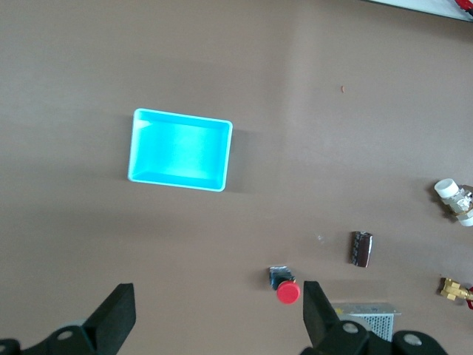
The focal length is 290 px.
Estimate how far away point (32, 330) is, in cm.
50.4
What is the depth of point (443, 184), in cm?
53.4
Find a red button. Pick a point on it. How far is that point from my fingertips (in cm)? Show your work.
Where the fingertips would meet: pixel (220, 289), depth ≈ 16.4 cm
Red button: pixel (288, 292), depth ≈ 46.2 cm
Forward = object depth - fingertip depth = 46.2 - 16.4 = 29.8 cm
Right of the fingertips ≈ 9.1 cm
Down from the fingertips ≈ 11.8 cm
Distance = √(forward² + right² + down²) = √(29.8² + 9.1² + 11.8²) = 33.3 cm
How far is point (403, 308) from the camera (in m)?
0.57
